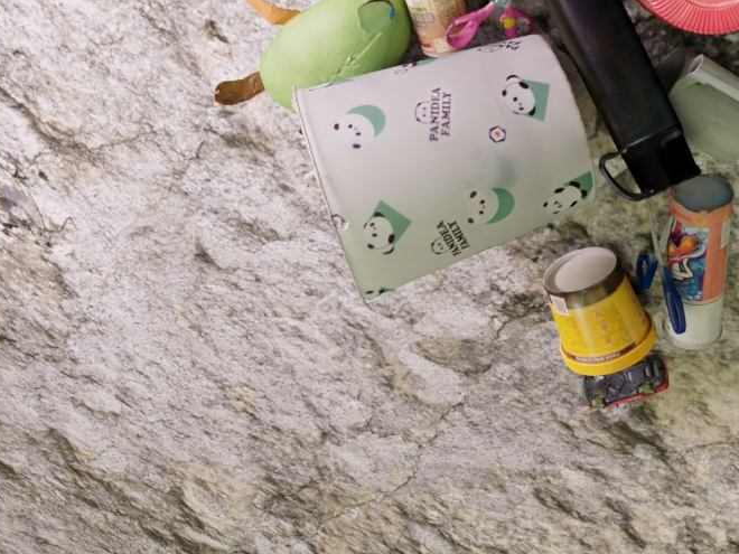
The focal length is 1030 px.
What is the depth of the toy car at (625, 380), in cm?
133.8
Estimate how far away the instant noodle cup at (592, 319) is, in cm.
122.8
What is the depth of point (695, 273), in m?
1.135
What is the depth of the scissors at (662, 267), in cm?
116.7
